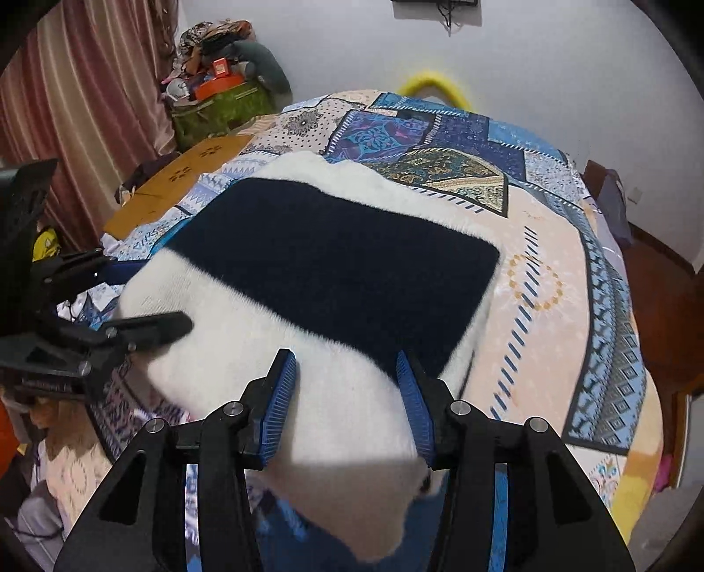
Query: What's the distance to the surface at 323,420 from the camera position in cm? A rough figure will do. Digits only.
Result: 10
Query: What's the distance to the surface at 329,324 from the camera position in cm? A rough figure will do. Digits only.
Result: 13
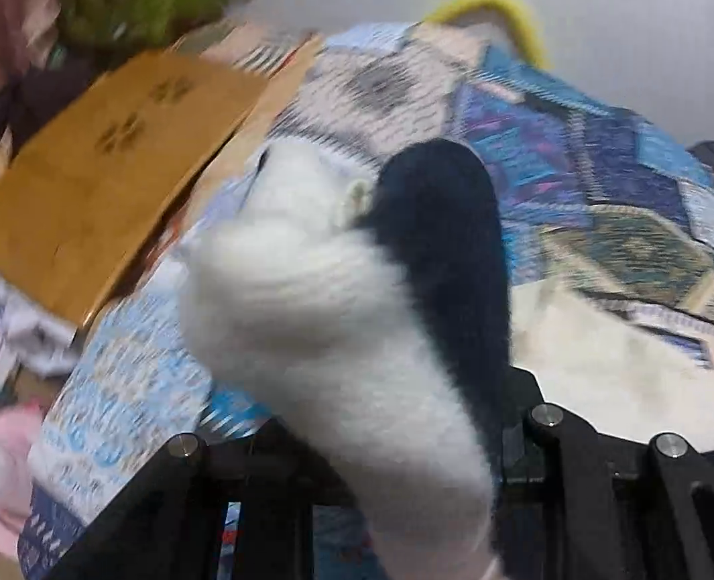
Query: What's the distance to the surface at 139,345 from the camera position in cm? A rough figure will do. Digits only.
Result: 29
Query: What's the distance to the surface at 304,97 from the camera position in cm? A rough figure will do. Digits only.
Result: 52
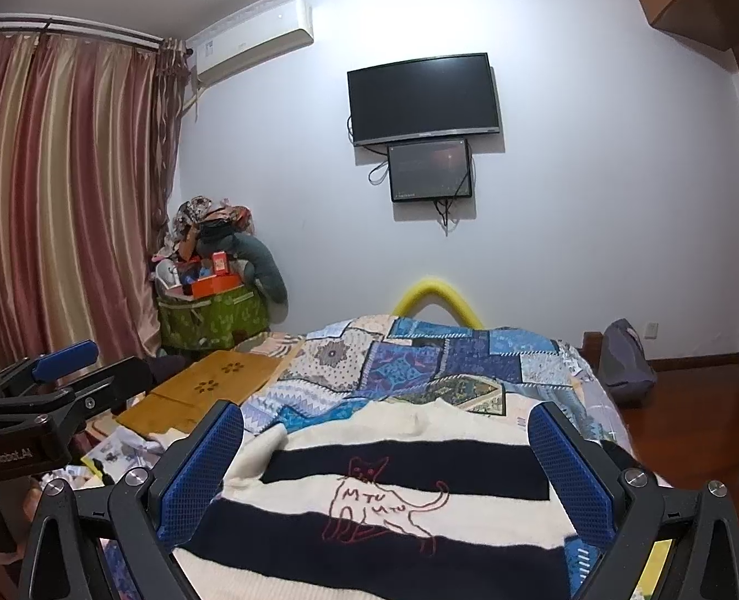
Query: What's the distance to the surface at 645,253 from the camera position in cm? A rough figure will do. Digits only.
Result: 134
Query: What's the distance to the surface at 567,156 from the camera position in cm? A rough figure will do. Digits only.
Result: 136
